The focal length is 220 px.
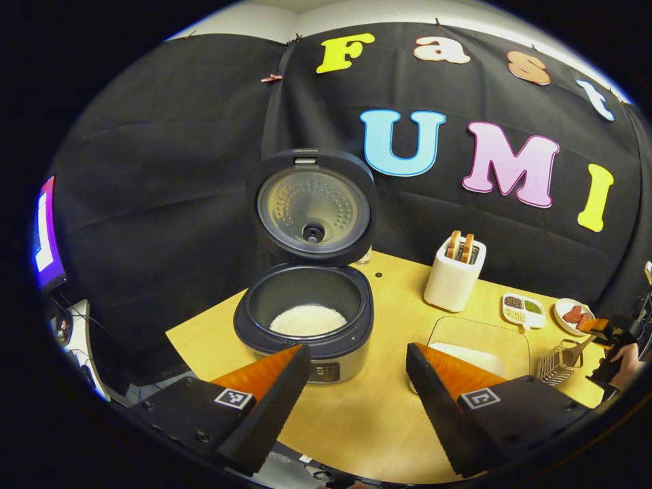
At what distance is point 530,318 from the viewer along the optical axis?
14.42 inches

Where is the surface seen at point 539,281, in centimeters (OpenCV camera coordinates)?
(78.9, 15.6, 50.2)

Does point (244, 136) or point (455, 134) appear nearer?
point (455, 134)

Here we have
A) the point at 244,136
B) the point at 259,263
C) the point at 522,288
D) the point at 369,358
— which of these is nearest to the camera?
the point at 369,358

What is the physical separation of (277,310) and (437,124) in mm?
804

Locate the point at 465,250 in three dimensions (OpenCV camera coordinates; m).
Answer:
(0.338, 0.017, 0.450)

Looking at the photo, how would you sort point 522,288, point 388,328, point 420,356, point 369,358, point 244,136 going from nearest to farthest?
1. point 420,356
2. point 369,358
3. point 388,328
4. point 522,288
5. point 244,136

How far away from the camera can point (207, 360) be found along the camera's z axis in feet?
1.161

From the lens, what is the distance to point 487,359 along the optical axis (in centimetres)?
29.7

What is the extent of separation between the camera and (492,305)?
18.64 inches

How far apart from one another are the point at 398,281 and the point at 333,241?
0.334m

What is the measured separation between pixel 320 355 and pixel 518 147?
0.853 metres

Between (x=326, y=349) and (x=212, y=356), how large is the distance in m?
0.301

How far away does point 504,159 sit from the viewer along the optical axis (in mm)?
481

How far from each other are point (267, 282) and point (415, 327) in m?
0.354

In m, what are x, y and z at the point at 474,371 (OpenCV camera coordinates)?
(0.078, 0.080, 0.078)

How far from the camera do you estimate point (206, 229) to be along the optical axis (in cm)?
82.8

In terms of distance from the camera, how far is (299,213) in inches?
15.50

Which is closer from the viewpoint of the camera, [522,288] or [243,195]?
[522,288]

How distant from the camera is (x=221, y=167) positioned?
0.803m

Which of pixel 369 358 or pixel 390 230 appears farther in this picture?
pixel 390 230

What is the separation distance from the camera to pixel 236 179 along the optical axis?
0.885 meters

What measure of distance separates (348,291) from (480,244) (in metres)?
0.439
